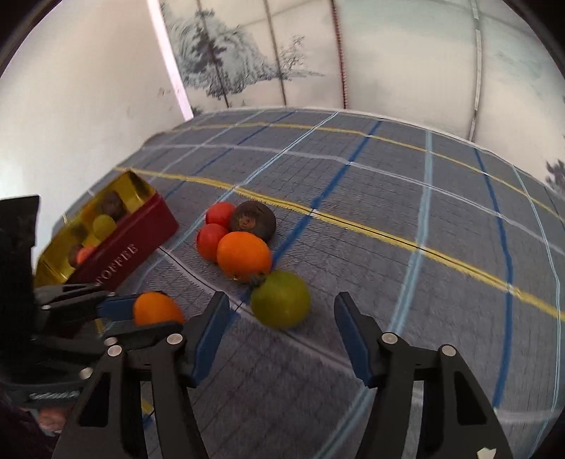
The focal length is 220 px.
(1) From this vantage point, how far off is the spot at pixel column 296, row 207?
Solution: 212 millimeters
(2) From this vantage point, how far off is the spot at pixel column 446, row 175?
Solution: 217 millimeters
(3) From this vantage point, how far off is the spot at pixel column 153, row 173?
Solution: 361 millimeters
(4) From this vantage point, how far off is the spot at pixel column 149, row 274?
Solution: 183 millimeters
